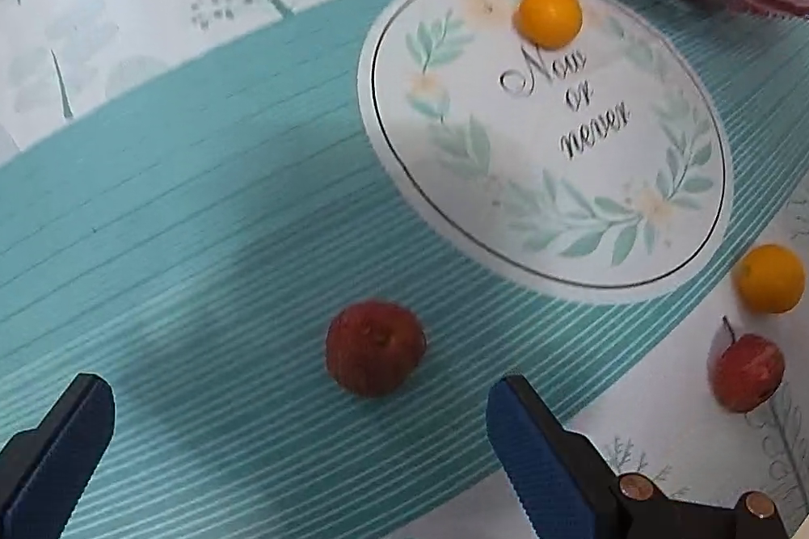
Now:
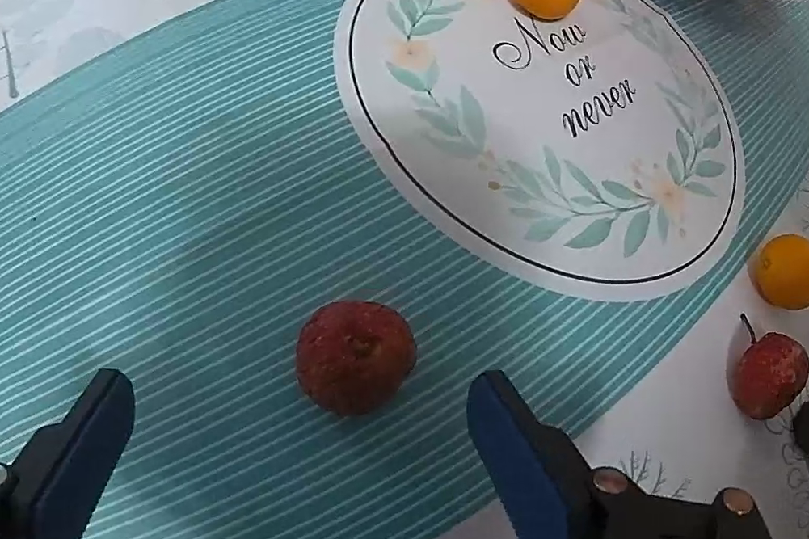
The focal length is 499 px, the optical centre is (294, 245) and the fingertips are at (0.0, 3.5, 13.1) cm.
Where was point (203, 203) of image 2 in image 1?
[241, 218]
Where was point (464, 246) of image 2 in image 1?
[469, 255]
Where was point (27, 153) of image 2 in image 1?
[82, 170]
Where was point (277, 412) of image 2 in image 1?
[308, 396]
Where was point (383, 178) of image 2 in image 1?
[400, 196]
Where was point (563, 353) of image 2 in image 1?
[554, 348]
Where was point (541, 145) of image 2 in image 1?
[540, 166]
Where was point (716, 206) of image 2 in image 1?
[702, 219]
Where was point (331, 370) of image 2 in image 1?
[353, 359]
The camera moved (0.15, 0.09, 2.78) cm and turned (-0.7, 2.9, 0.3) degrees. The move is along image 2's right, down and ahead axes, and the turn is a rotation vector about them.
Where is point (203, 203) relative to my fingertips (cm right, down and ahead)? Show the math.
In image 1: (241, 218)
Lens distortion: too large to triangulate
Estimated depth ≈ 17.1 cm
Right of the camera = (x − centre x) × depth ÷ focal length = (203 − 294) × 17.1 ÷ 499 = -3.1 cm
Down from the camera = (y − centre y) × depth ÷ focal length = (203 − 245) × 17.1 ÷ 499 = -1.4 cm
Offset = (right, down, depth) − fingertips = (-3.1, -1.4, 17.1) − (0.0, 3.5, 13.1) = (-3.1, -4.9, 4.0) cm
Is that point where the fingertips would close? no
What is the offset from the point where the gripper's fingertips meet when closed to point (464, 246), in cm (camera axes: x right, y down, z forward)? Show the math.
In image 1: (469, 255)
Lens distortion: too large to triangulate
Estimated depth ≈ 15.8 cm
Right of the camera ≈ 5.6 cm
Down from the camera ≈ 0.0 cm
Offset = (right, down, depth) − fingertips = (5.6, 0.0, 15.8) − (0.0, 3.5, 13.1) = (5.6, -3.5, 2.7) cm
Is that point where the fingertips would close? no
